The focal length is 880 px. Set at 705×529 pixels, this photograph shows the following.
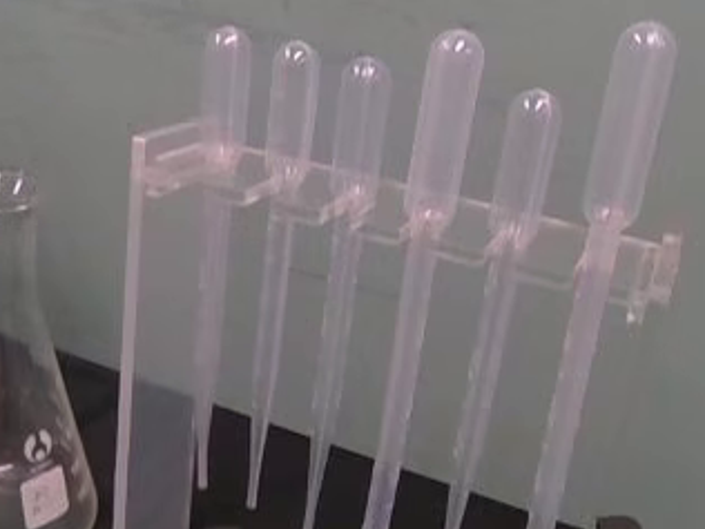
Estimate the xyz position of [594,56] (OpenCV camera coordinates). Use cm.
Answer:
(16.8, -14.4, 60.3)

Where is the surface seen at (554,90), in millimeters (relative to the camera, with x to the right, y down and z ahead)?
(144, -124, 621)

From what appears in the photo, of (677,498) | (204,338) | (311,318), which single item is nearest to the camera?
(204,338)

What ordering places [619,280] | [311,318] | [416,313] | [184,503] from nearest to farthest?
[619,280], [416,313], [184,503], [311,318]

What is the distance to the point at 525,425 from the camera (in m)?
0.695

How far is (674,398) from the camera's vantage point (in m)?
0.652

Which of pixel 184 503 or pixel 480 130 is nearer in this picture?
pixel 184 503

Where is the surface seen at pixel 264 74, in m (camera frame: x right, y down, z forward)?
(-0.071, -0.153, 0.706)

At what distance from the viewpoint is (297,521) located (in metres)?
0.402

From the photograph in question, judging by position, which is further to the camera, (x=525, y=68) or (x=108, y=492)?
(x=525, y=68)

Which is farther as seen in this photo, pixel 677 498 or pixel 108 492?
pixel 677 498

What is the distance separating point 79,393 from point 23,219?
194mm

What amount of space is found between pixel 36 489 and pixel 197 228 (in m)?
0.128

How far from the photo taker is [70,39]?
2.525ft

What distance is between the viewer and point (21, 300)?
12.68 inches

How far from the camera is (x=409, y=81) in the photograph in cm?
66.1

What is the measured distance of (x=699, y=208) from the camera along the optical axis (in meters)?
0.605

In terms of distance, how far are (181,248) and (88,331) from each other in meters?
0.623

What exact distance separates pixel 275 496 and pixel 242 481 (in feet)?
0.064

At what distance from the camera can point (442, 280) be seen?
670mm

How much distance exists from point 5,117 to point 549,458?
713 millimetres

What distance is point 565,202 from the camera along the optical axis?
642 mm
